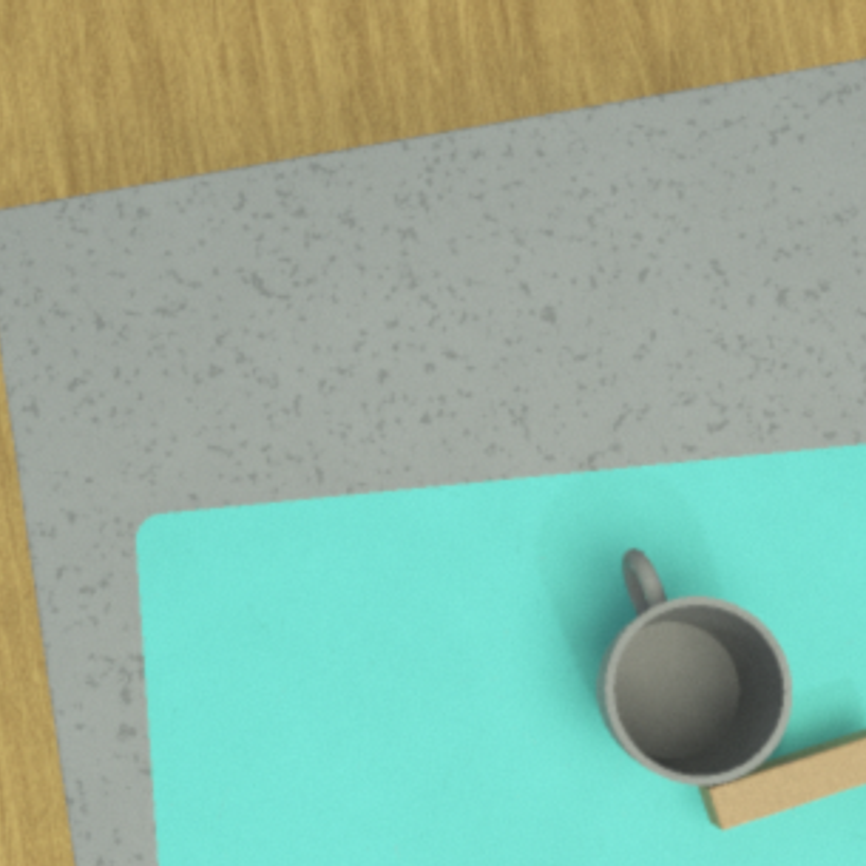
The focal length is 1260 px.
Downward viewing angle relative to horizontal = 78°
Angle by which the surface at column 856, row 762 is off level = 1°
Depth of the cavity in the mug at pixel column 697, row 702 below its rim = 9.4 centimetres
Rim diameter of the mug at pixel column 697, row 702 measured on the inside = 8.2 centimetres
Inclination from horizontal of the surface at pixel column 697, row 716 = 0°
